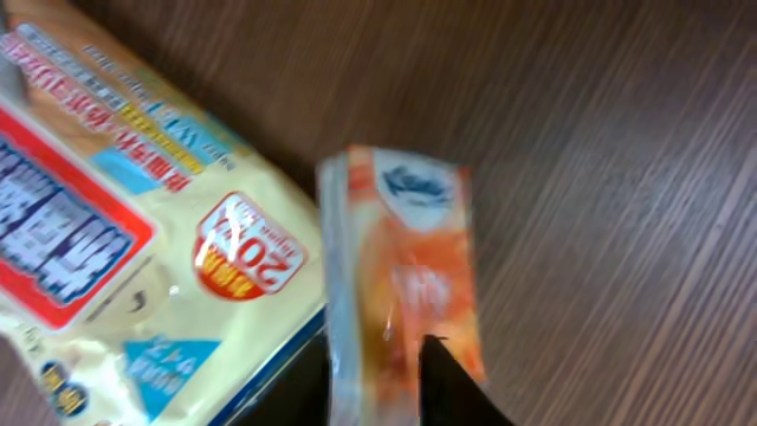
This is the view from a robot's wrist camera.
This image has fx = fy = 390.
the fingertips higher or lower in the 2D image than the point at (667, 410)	higher
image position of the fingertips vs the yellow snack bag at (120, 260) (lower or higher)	lower
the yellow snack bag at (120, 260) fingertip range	98 mm
